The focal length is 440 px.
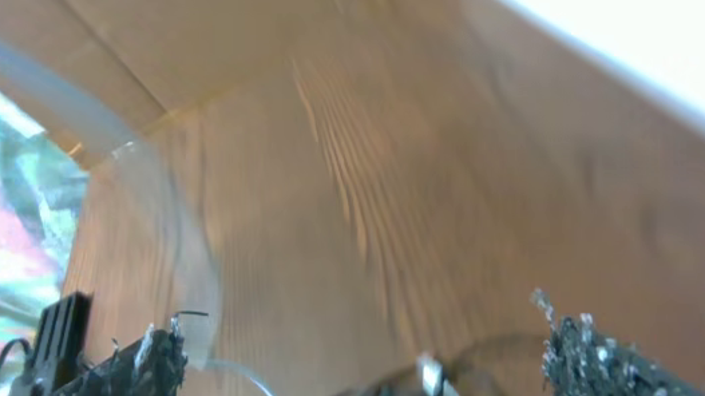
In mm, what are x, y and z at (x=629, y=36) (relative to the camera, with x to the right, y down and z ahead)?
(292, -170, 458)

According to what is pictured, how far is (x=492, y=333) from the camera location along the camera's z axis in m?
0.362

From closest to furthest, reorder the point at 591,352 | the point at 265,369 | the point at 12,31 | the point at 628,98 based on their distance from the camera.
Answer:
the point at 591,352 → the point at 265,369 → the point at 628,98 → the point at 12,31

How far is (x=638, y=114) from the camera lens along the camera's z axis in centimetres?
44.0

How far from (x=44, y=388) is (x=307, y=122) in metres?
0.474

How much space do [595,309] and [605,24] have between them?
0.328m

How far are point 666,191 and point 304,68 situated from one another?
0.579m

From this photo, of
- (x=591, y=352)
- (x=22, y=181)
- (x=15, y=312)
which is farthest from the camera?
(x=15, y=312)

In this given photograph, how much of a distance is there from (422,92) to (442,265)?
10.82 inches

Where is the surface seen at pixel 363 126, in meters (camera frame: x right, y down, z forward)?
(0.015, -0.099, 0.606)

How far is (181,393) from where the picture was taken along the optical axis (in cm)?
44.8

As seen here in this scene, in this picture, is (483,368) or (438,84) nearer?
(483,368)

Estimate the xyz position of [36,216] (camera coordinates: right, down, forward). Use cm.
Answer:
(-68.8, 3.9, 93.8)

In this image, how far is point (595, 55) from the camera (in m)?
0.514

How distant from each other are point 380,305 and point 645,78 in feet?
1.214

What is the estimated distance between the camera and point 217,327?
48.6 centimetres

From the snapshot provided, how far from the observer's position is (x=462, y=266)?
1.353 feet

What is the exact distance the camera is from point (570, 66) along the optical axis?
1.704ft

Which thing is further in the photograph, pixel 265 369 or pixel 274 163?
pixel 274 163

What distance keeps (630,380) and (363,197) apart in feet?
1.489

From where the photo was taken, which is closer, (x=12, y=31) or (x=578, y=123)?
(x=578, y=123)

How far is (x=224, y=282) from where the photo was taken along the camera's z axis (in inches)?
20.60

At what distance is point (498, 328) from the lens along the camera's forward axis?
363mm
